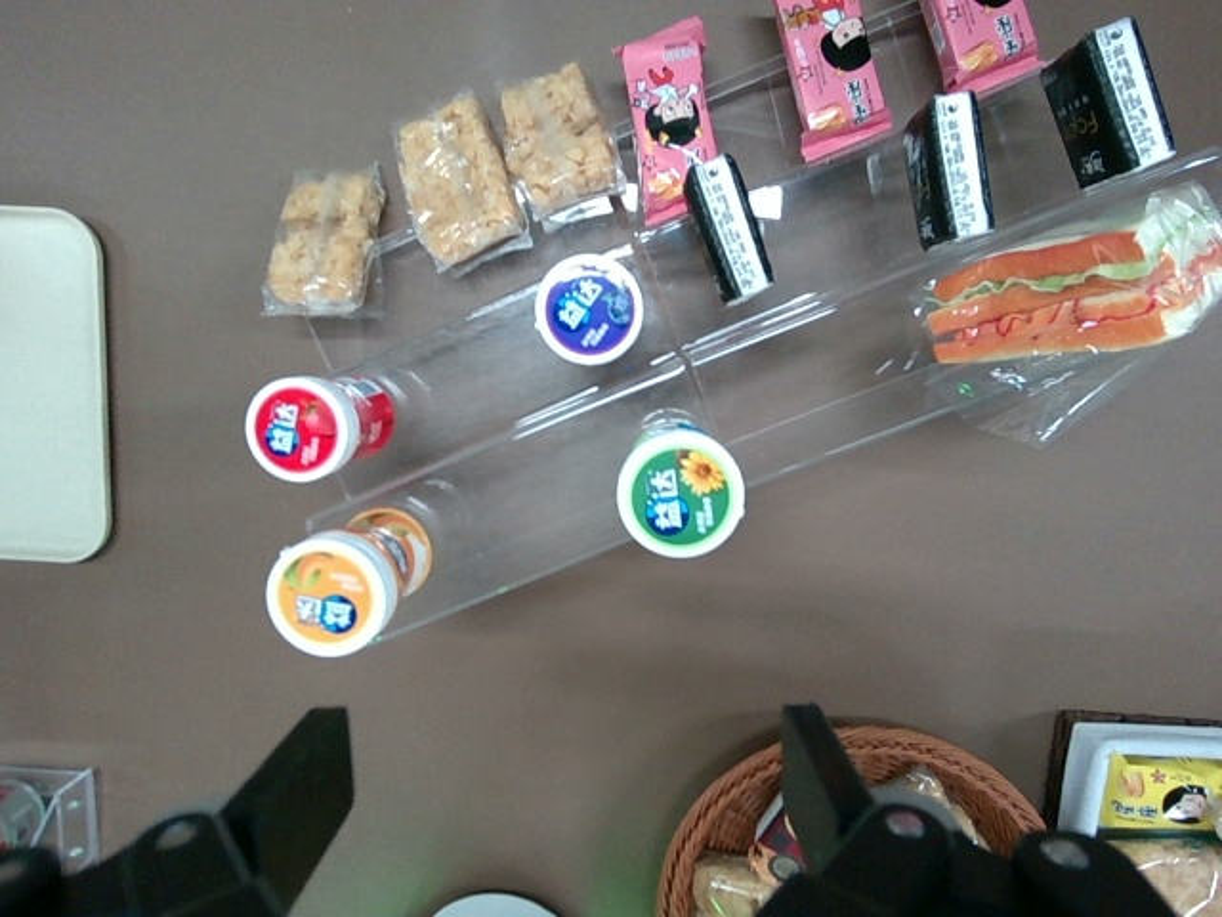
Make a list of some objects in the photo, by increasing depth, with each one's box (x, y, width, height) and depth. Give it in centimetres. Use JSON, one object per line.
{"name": "wrapped sandwich", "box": [926, 183, 296, 180], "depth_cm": 27.9}
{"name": "white-lidded plastic jar", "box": [617, 418, 128, 142], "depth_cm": 31.7}
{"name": "white-lidded plastic jar", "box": [265, 508, 167, 149], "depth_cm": 32.7}
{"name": "white-lidded plastic jar", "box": [535, 254, 108, 113], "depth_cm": 37.0}
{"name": "black wrapped snack bar", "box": [1041, 17, 133, 172], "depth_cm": 37.9}
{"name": "black wrapped snack bar", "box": [903, 92, 92, 158], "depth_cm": 38.0}
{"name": "white-lidded plastic jar", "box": [244, 376, 151, 107], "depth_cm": 38.3}
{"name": "black wrapped snack bar", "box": [684, 155, 89, 151], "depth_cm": 38.7}
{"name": "pink snack packet", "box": [773, 0, 119, 162], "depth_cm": 45.1}
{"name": "pink snack packet", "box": [615, 17, 103, 208], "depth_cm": 45.5}
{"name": "yellow snack packet", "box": [1098, 753, 124, 82], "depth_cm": 52.8}
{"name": "clear plastic container", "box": [309, 151, 913, 487], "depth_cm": 53.6}
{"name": "clear plastic tray", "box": [309, 2, 913, 636], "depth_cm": 55.0}
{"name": "brown wicker basket", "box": [657, 726, 387, 191], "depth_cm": 55.4}
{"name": "white rectangular tray", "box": [0, 206, 111, 358], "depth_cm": 56.2}
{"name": "clear plastic tray", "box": [0, 766, 101, 109], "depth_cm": 59.5}

